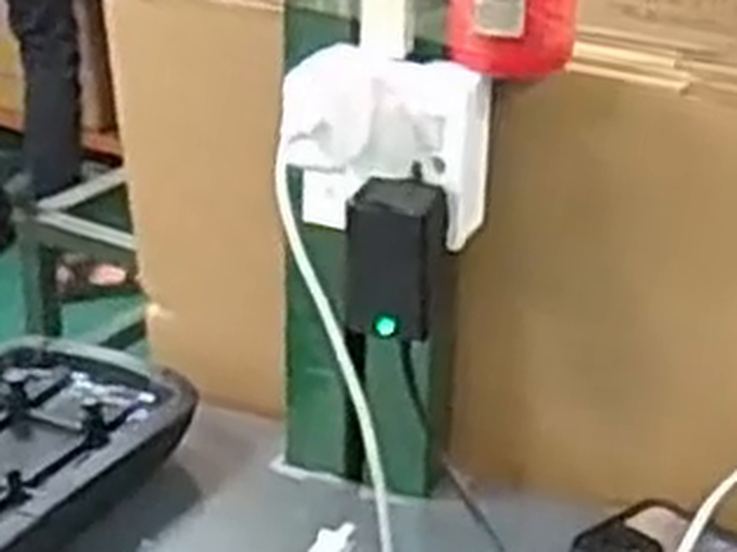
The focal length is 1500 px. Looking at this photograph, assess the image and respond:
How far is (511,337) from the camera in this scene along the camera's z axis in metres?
0.886

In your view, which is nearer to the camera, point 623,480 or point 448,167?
point 448,167

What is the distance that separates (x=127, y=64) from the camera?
0.946m

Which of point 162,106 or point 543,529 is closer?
point 543,529

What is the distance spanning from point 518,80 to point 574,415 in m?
0.226

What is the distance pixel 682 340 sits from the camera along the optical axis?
837 mm

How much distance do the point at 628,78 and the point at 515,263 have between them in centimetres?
13.5

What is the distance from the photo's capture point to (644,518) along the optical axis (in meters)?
0.852

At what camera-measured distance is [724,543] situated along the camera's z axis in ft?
2.699

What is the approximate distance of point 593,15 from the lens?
2.572 m

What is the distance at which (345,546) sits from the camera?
32.22 inches

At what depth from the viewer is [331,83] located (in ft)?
2.423

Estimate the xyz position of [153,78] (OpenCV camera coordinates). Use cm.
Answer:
(-13.2, -12.2, 95.7)

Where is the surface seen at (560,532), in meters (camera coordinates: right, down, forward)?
(0.112, 0.150, 0.868)

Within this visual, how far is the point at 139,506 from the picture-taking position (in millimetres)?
893

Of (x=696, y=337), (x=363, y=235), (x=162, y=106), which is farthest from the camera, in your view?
(x=162, y=106)

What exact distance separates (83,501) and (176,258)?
211mm

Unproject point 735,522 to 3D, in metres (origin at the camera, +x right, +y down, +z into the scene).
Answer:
(0.205, 0.138, 0.820)

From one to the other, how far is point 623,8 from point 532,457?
5.656ft

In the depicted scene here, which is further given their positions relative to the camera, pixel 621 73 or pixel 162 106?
pixel 162 106

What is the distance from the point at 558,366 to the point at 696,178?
15.9cm

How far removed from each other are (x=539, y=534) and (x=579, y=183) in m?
0.208

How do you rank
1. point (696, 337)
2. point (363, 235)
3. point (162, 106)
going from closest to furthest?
point (363, 235) < point (696, 337) < point (162, 106)
